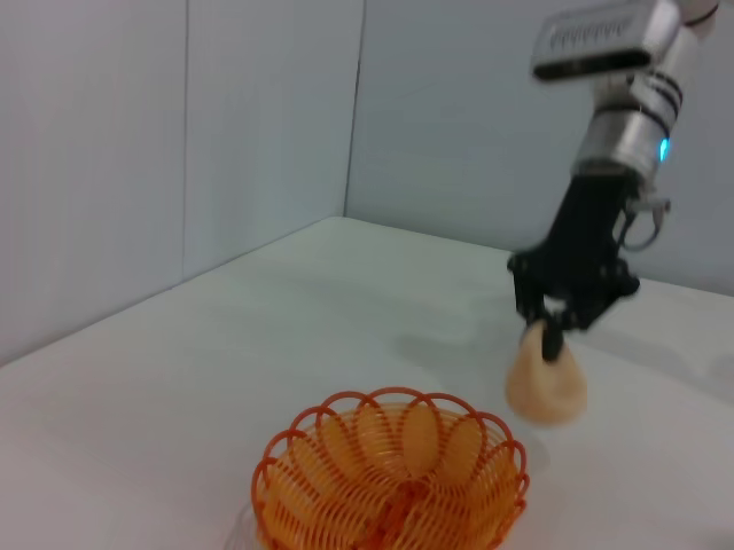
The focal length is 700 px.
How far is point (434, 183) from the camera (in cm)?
97.0
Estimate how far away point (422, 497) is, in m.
0.397
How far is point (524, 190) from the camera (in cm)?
92.8
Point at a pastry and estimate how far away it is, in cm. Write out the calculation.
Pixel: (549, 383)
Opposite edges: (517, 414), (571, 352)
Size in the image = sqrt((571 - 517)**2 + (414 - 352)**2) = 82 px
Real size ~ 5.9 cm
Distance from the camera = focal length * real size / size in the image = 700 * 5.9 / 82 = 50.4 cm
